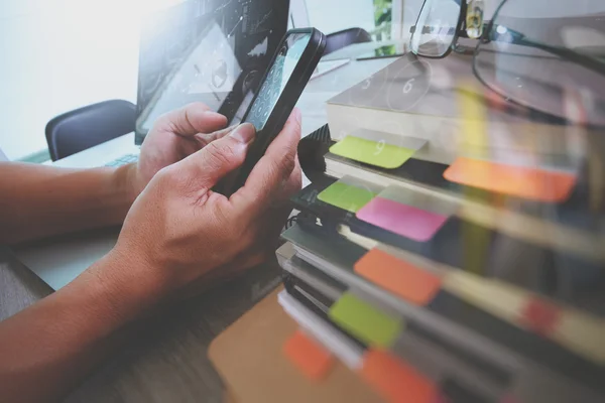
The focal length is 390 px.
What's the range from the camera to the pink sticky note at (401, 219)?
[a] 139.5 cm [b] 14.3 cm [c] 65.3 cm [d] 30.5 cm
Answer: b
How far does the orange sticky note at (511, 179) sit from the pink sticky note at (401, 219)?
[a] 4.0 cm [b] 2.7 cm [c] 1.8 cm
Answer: a
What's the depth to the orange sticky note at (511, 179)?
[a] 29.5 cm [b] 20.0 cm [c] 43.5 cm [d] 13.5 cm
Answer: d
